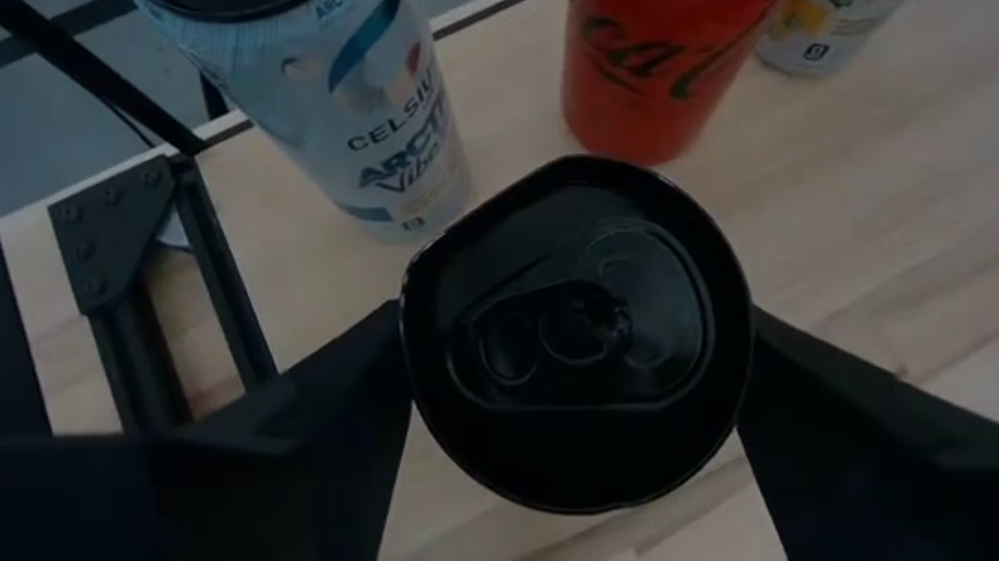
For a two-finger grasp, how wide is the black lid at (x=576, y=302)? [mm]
About 53 millimeters.
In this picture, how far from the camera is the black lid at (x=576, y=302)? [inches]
Its depth is about 3.6 inches.
